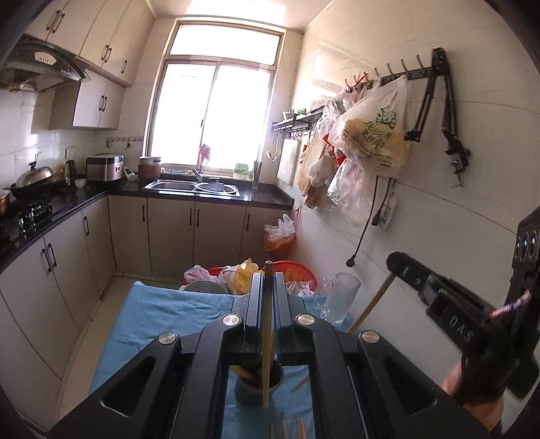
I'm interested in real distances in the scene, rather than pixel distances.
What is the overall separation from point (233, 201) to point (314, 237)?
632 millimetres

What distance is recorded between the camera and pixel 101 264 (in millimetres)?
1172

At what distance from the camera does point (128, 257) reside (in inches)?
56.33

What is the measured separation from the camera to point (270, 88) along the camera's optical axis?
5.675 ft

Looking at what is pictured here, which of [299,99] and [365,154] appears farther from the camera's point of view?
[299,99]

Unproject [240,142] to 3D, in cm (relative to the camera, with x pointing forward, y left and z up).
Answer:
(191.1, 27.2, 80.6)

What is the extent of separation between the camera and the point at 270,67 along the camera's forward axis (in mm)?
1668

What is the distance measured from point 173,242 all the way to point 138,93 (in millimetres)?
1489

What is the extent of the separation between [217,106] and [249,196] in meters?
0.996

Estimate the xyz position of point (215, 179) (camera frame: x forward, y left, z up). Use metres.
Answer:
(1.841, 0.485, 0.416)

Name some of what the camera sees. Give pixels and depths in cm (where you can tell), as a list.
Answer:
- dark cup (259,382)
- blue cloth (161,314): 47.2 cm
- wooden chopstick (266,337)

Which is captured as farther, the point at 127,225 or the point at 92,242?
the point at 127,225

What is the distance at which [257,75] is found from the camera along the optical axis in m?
1.690

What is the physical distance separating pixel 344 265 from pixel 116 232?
1614mm

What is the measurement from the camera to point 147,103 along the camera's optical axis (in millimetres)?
1469

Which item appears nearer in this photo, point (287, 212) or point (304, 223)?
point (304, 223)

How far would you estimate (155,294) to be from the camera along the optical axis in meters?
0.533

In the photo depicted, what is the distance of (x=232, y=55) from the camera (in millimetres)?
1550
